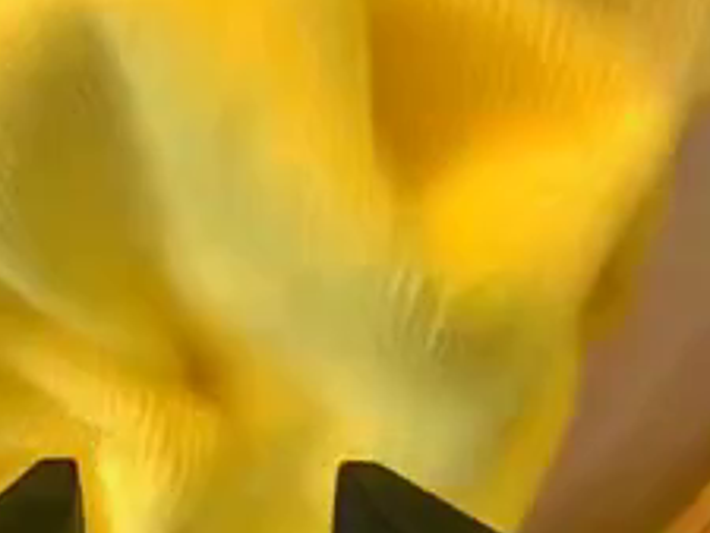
depth at the surface at (175, 29):
130 millimetres
the surface at (651, 430) observed depth:
261 millimetres
depth reading for the surface at (102, 1):
127 millimetres
the surface at (216, 408) z-depth:
160 millimetres
distance from the surface at (500, 61) to the surface at (216, 408):
69 millimetres
camera-to-surface at (623, 329) distance:
259 millimetres
